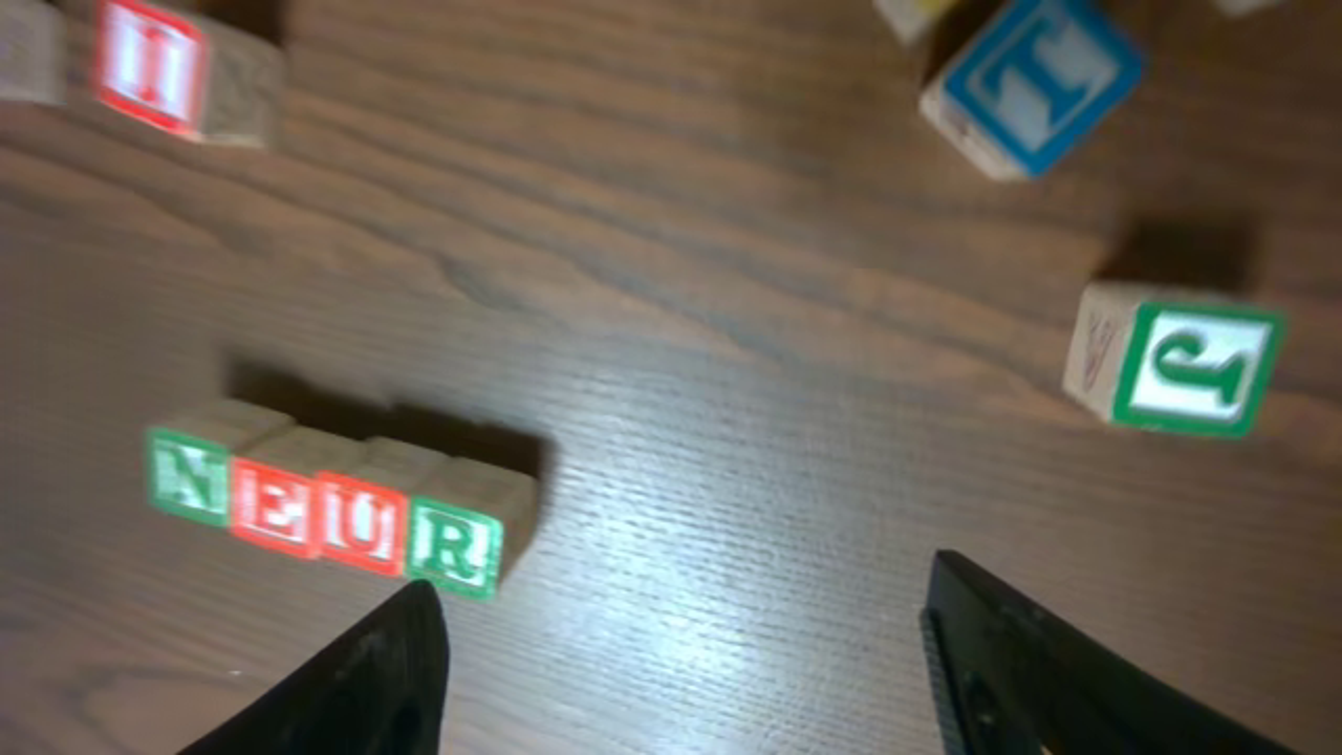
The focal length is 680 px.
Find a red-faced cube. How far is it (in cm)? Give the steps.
Location: (361, 493)
Edge pixels: (350, 563), (390, 442)
Apparent span = √((390 - 350)² + (563 - 442)²) = 127 px
Actual span ≈ 4.0 cm
Depth = focal length · actual span / apparent span = 680 · 4.0 / 127 = 21.4 cm
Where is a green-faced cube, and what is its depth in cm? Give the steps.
Location: (1171, 357)
Edge pixels: (1159, 428), (1186, 292)
Apparent span = √((1186 - 1159)² + (428 - 292)²) = 139 px
Actual span ≈ 3.2 cm
Depth = focal length · actual span / apparent span = 680 · 3.2 / 139 = 15.7 cm
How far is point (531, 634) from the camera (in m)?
0.246
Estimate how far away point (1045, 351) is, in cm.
18.7
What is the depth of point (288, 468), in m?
0.211
